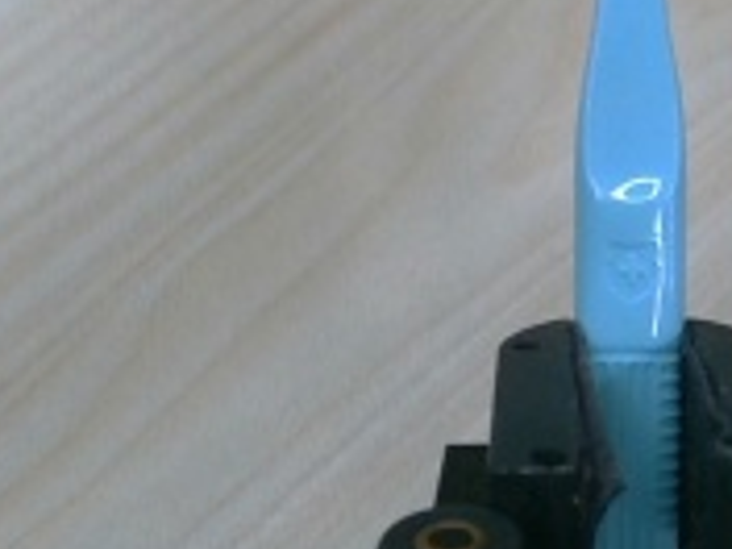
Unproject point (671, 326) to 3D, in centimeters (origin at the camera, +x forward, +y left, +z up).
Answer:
(8.4, -3.0, -0.5)

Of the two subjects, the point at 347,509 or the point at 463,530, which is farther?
the point at 347,509

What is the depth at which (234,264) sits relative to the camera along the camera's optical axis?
0.17 meters

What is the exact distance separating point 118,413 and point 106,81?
0.07 metres

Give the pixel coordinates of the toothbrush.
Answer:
[630,459]

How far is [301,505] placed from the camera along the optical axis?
0.510 ft

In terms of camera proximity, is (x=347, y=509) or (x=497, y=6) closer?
(x=347, y=509)

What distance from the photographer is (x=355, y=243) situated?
0.566ft

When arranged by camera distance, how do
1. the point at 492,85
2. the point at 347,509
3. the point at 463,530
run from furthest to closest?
1. the point at 492,85
2. the point at 347,509
3. the point at 463,530

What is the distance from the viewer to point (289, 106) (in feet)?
0.61

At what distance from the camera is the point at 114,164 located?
0.19 metres

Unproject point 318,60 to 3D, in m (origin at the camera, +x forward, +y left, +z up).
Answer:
(0.189, 0.009, 0.043)

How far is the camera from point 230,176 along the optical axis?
182mm

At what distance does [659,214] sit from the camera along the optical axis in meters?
0.08

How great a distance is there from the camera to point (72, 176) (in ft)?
0.61

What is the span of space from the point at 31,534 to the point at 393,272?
7.4cm

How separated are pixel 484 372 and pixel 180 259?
60mm
